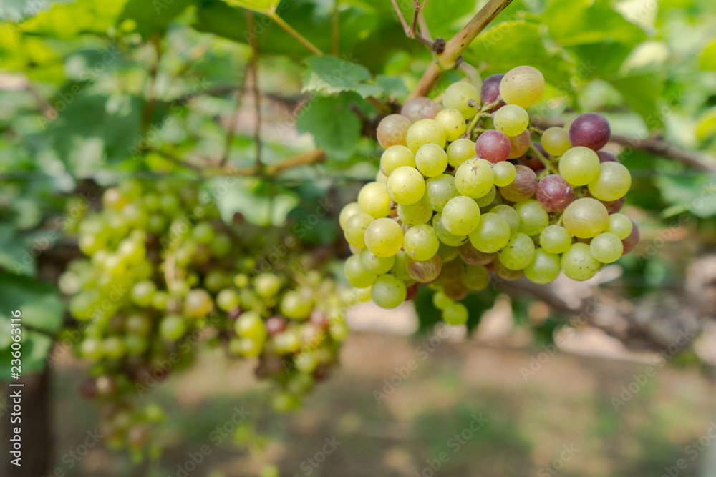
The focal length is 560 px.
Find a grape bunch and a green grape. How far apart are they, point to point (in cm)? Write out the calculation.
Grape bunch: pixel (485, 197), depth ≈ 25.1 cm
Green grape: pixel (490, 234), depth ≈ 24.0 cm
Offset in the image plane ≈ 1.7 cm
Depth offset = 25.1 − 24.0 = 1.1 cm
Straight-line distance = √(offset in the image plane² + depth offset²) = √(1.7² + 1.1²) = 2.0 cm
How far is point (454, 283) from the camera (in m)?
0.300
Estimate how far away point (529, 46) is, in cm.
32.7
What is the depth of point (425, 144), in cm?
24.8
